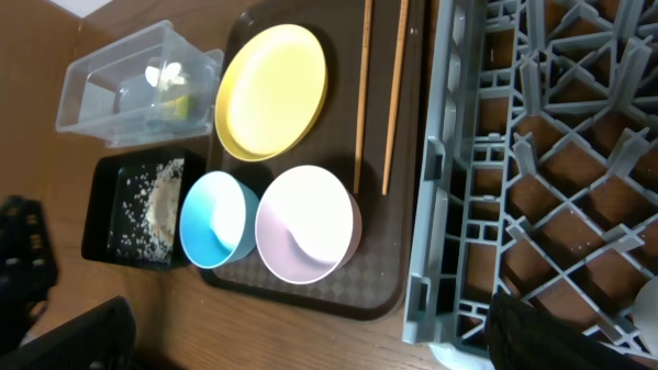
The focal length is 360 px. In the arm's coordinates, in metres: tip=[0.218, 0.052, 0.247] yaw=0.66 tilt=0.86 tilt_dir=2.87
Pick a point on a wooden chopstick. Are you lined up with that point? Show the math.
Wooden chopstick: at (392, 109)
Where the gripper would land if lowered straight down: (475, 294)
Gap right in the image ~ -0.060 m
Gap up in the image ~ 0.183 m
Image right, in the arm's axes = (cos(yaw), sin(yaw)) = (cos(0.66), sin(0.66)) = (0.790, 0.613)
Image up, in the arm's axes = (-sin(yaw), cos(yaw)) = (-0.613, 0.790)
Move = gap right * image right + gap up * image up = -0.060 * (0.790, 0.613) + 0.183 * (-0.613, 0.790) = (-0.160, 0.108) m
Goal = tip + move = (0.218, 0.052) + (-0.160, 0.108) = (0.058, 0.160) m
Length of the move = sqrt((-0.160)**2 + 0.108**2) = 0.193 m
Lined up (within 0.02 m)? 0.193 >= 0.02, so no
